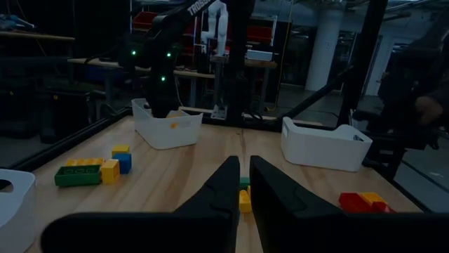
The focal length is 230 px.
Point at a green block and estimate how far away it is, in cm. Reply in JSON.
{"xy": [74, 176], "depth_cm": 37.1}
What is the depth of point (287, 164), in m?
0.54
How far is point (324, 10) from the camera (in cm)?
445.2
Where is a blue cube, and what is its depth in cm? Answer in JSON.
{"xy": [123, 157], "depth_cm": 43.0}
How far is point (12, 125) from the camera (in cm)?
230.0
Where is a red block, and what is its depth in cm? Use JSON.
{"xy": [353, 204], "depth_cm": 37.9}
